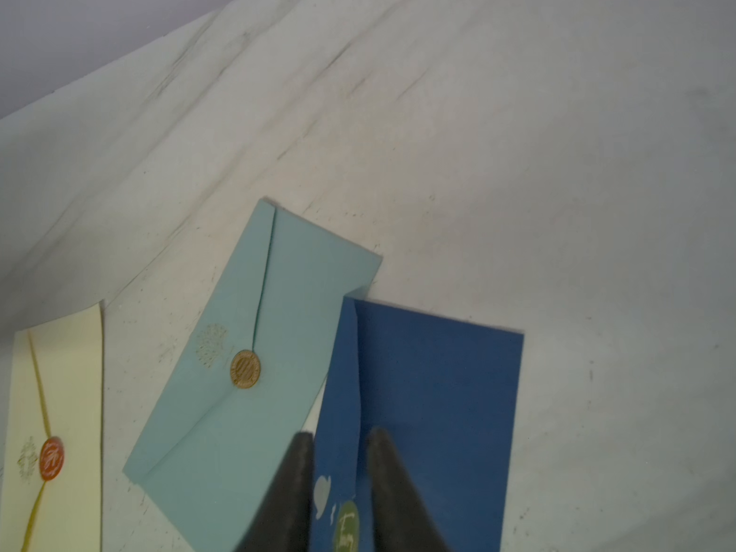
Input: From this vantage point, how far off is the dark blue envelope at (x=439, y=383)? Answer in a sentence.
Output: In camera coordinates, the dark blue envelope at (x=439, y=383) has a depth of 197 millimeters.
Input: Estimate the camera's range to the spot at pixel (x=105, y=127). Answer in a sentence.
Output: Relative to the camera, the spot at pixel (x=105, y=127) sits at a depth of 316 millimeters.
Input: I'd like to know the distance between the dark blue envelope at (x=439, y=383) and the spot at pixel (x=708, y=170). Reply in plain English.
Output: Straight-line distance, the dark blue envelope at (x=439, y=383) to the spot at pixel (x=708, y=170): 184 millimeters.
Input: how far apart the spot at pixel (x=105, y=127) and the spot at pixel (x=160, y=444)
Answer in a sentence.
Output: The 3D distance between the spot at pixel (x=105, y=127) and the spot at pixel (x=160, y=444) comes to 314 millimeters.
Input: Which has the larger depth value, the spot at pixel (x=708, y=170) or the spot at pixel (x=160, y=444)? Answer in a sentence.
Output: Comparing the spot at pixel (x=708, y=170) with the spot at pixel (x=160, y=444), the object at greater depth is the spot at pixel (x=160, y=444).
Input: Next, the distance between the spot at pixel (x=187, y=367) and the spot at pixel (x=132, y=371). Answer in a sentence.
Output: Between the spot at pixel (x=187, y=367) and the spot at pixel (x=132, y=371), the distance is 57 millimeters.
